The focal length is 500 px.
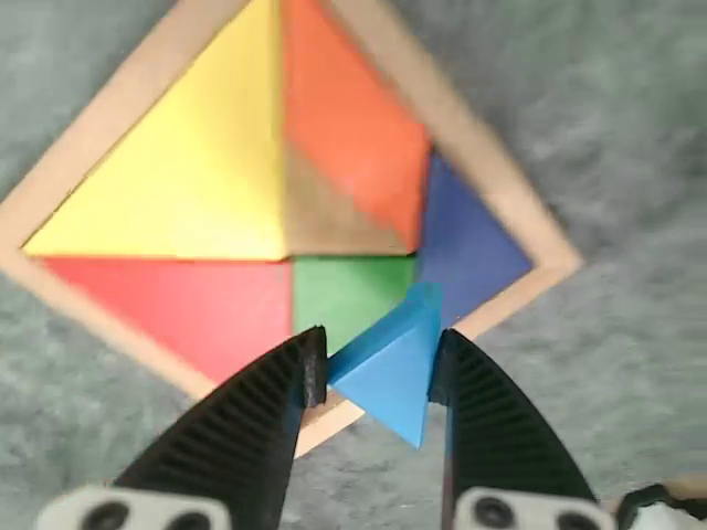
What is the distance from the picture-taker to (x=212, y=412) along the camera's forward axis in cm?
9.6

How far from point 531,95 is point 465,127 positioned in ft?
0.06

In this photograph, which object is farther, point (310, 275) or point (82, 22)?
point (310, 275)

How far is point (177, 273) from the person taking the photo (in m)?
0.17

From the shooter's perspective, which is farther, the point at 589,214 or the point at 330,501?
the point at 330,501

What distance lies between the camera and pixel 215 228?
0.16 meters

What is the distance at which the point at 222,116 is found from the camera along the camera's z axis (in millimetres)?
144

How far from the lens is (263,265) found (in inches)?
6.77

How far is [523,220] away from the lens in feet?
0.53

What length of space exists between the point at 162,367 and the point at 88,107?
0.10 meters

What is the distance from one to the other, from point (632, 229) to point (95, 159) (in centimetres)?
17.0

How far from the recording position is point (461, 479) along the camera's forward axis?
0.273ft

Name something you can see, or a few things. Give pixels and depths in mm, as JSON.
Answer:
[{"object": "tray", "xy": [120, 116], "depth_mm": 148}, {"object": "small triangle", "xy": [386, 369], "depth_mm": 123}]

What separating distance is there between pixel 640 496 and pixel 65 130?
279 millimetres

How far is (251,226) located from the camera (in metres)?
0.16

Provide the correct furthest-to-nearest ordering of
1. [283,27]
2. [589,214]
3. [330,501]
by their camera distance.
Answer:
1. [330,501]
2. [589,214]
3. [283,27]

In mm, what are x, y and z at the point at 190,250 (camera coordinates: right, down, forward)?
(-53, -3, 167)

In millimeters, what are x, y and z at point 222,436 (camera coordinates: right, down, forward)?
(-23, 32, 91)
